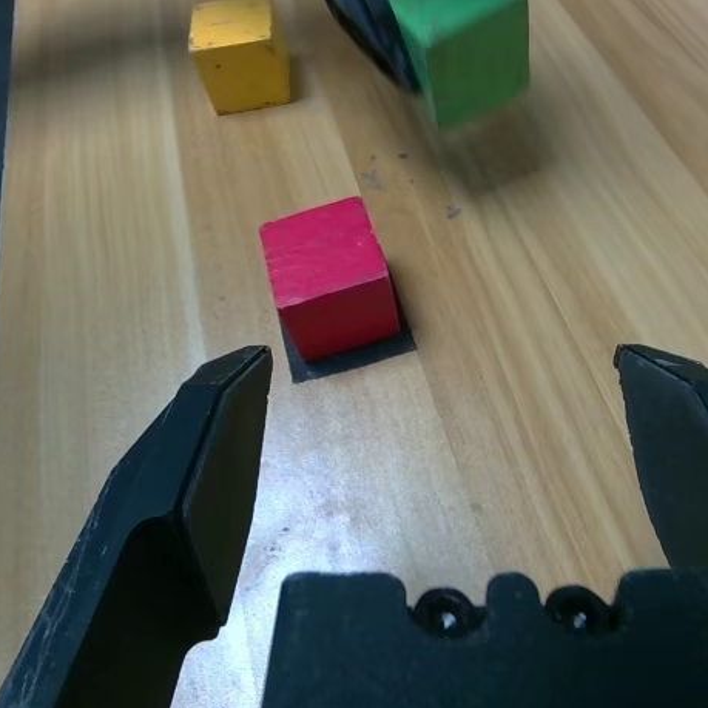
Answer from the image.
Question: Trimming the picture from its right side, which would disappear sooner: the yellow block near <239, 51> or the green block near <461, 20>?
[A] the yellow block [B] the green block
Answer: [B]

Question: If someone pokes the left side of the red block near <324, 259> from the camera's perspective, does it slide farther or closer with respect to the green block near <461, 20>?
[A] closer [B] farther
Answer: [A]

Question: Is the yellow block near <239, 51> neither right of the centre nor in the exact middle of the photo?
[A] no [B] yes
Answer: [B]

Question: Rejecting the object shown higher in the frame, which of the red block near <324, 259> or the green block near <461, 20> would be chosen?
[A] the red block [B] the green block
Answer: [A]

